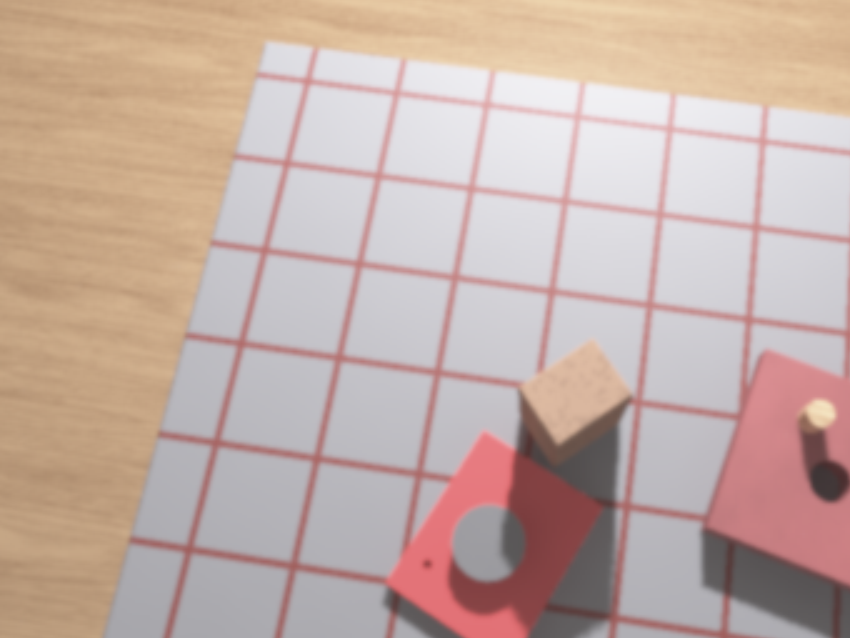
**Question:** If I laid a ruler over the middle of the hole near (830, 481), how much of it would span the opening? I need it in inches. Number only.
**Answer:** 0.9

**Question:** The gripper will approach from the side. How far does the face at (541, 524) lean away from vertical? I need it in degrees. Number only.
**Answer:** 90

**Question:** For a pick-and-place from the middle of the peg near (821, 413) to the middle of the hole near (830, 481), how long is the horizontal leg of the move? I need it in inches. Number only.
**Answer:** 1.3

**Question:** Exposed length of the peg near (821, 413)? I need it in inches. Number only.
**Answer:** 0.8

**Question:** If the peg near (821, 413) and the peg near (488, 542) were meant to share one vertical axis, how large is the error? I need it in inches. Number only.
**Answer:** 7.3

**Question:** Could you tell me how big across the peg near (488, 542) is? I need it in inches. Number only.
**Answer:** 1.5

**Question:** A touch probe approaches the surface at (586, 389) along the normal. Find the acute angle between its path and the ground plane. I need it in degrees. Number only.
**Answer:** 90

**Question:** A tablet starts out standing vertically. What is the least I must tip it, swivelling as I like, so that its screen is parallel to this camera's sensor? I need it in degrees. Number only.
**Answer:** 73

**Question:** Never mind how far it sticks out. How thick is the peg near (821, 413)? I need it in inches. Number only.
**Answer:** 0.6

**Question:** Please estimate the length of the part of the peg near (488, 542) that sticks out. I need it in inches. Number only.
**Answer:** 0.5

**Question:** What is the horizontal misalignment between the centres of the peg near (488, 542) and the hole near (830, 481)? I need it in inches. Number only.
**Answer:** 7.2

